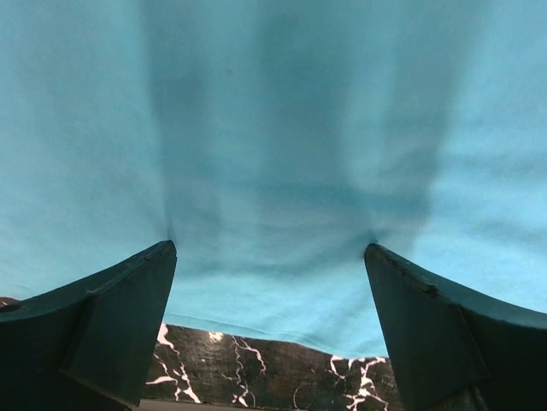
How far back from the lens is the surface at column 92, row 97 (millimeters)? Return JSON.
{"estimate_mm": 121}
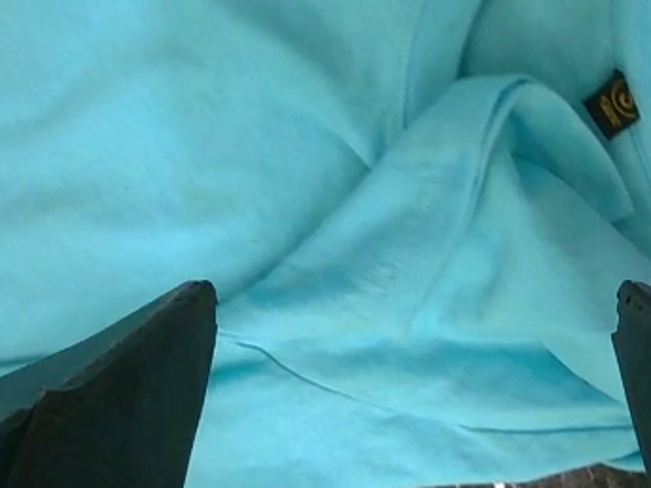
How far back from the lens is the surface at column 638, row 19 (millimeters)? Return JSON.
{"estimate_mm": 222}
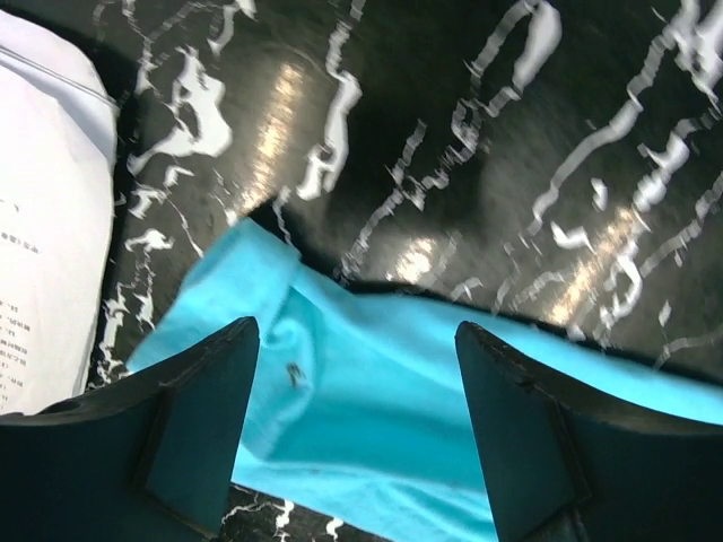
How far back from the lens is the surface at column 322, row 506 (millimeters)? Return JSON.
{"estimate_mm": 267}
